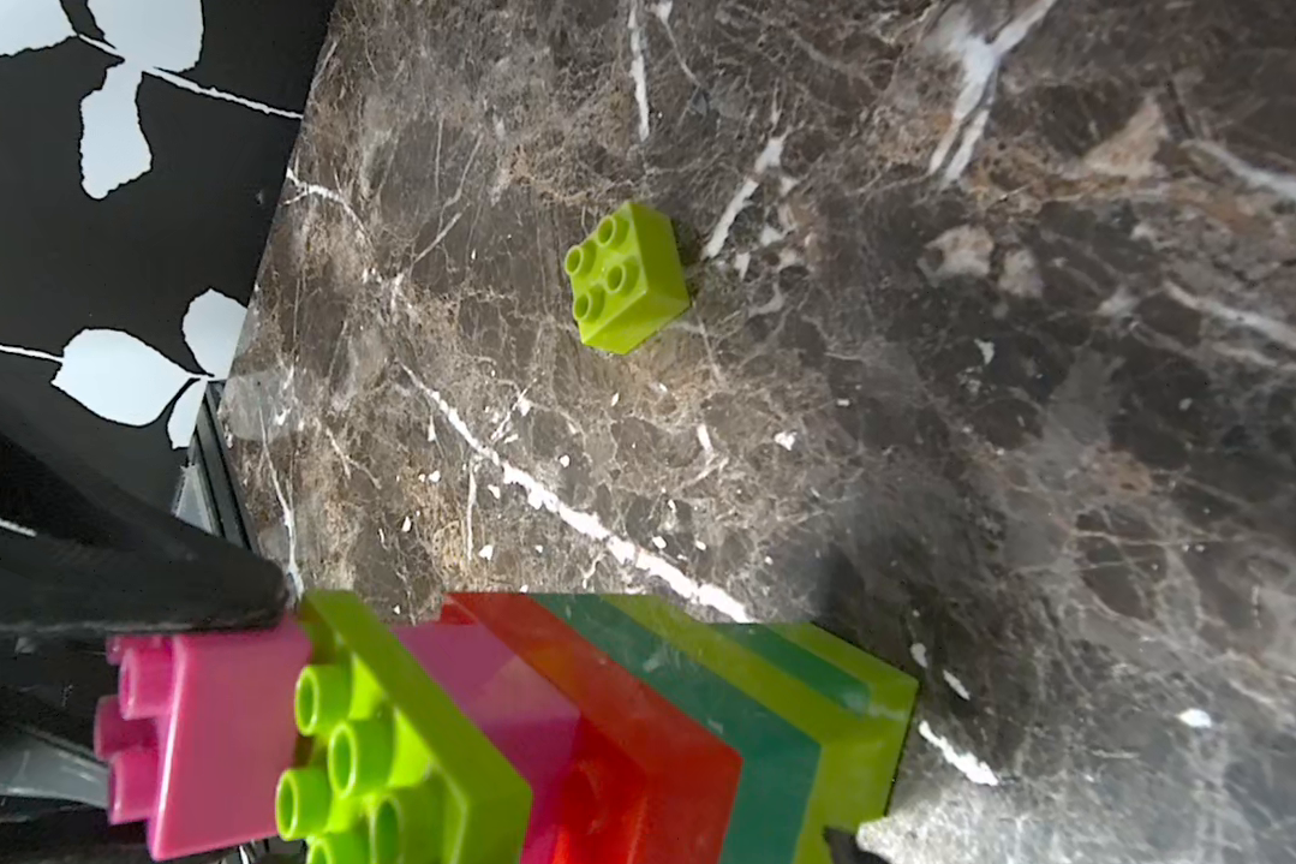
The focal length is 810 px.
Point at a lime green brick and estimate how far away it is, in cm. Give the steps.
Location: (621, 268)
Edge pixels: (573, 291), (679, 264)
Span in the image = sqrt((679 - 573)^2 + (291 - 264)^2) = 109 px
Actual span ≈ 3.5 cm
Depth = focal length * actual span / span in the image = 810 * 3.5 / 109 = 26.0 cm
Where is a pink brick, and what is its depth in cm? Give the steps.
Location: (197, 728)
Edge pixels: (195, 634), (218, 846)
Span in the image = sqrt((218 - 195)^2 + (846 - 634)^2) = 213 px
Actual span ≈ 3.1 cm
Depth = focal length * actual span / span in the image = 810 * 3.1 / 213 = 11.8 cm
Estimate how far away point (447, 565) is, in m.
0.343
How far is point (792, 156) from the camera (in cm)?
22.6
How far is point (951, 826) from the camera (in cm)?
17.1
